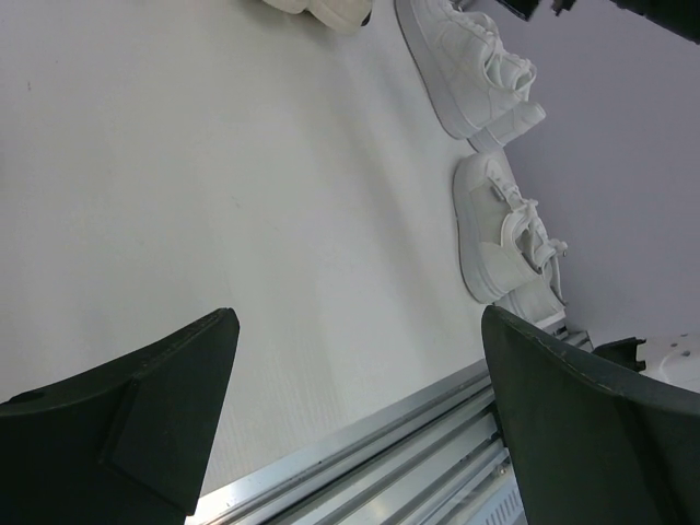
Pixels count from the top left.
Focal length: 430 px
[request] From the camera, how far is the surface at (341, 483)?
A) 65.2cm
B) 33.3cm
C) 127.9cm
D) 17.0cm
[reply] B)
[request] Distance of the surface at (496, 102) from camera < 100cm?
A) Yes
B) No
[reply] A)
[request] dist the surface at (548, 405) to the surface at (564, 58)?
A) 141.8cm
B) 89.2cm
[reply] B)
[request] As seen in the photo, which lies farther from the camera: the surface at (576, 242) or the surface at (548, 405)?
A) the surface at (548, 405)
B) the surface at (576, 242)
[reply] B)
[request] Let me know the depth of the surface at (579, 77).
A) 78.6cm
B) 42.3cm
[reply] A)
[request] Tell me whether the surface at (564, 58) is closer to the camera than the surface at (193, 154).
A) Yes
B) No
[reply] B)
